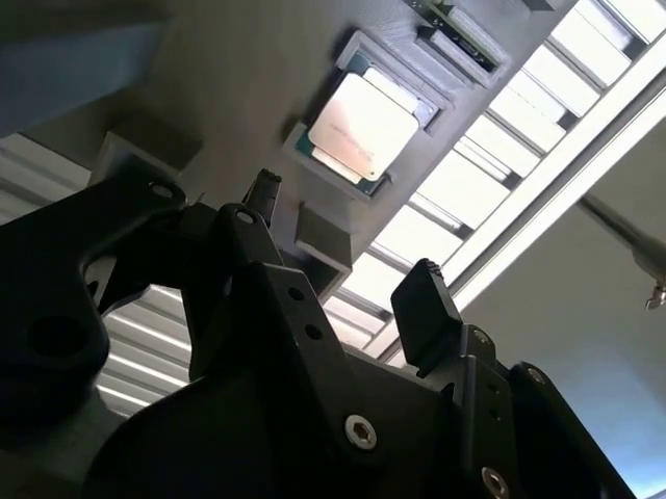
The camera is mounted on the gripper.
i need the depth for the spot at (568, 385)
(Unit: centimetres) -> Approx. 152.5 cm
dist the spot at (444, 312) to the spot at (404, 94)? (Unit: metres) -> Approx. 0.110 m
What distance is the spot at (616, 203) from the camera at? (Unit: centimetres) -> Approx. 63.6 cm
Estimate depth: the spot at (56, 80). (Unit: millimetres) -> Approx. 110 mm
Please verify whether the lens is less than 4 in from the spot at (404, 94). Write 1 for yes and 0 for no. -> 0
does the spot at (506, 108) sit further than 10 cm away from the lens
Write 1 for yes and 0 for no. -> 1
